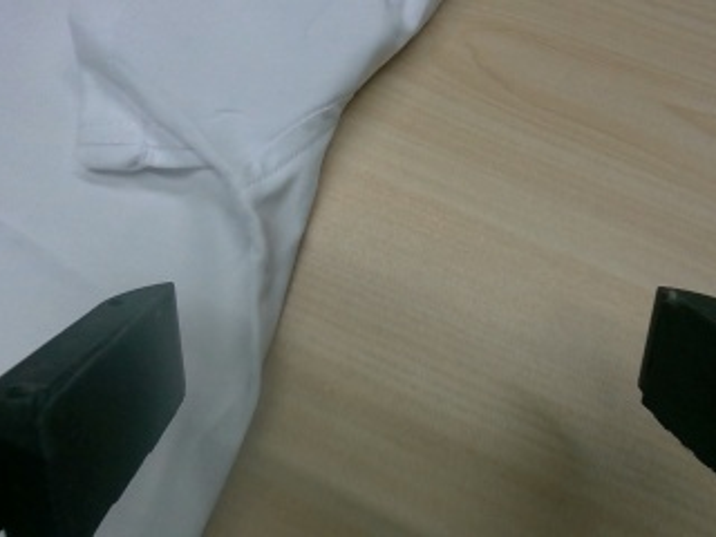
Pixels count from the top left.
Question: I'd like the distance from the camera to the shirt at (27, 191).
Answer: 11.2cm

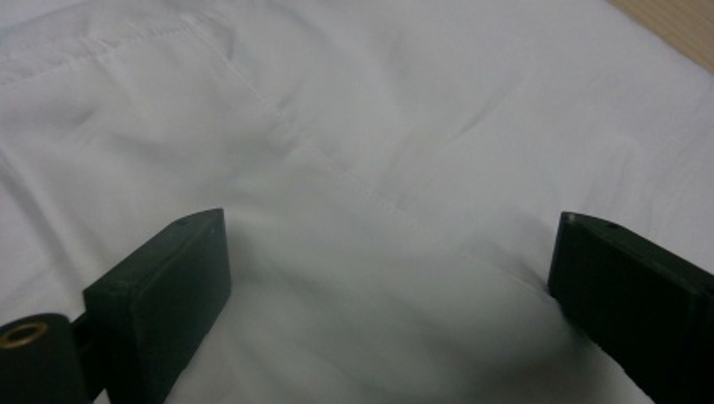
Question: I'd like the distance from the camera to the cloth at (379, 152).
Answer: 12.5cm

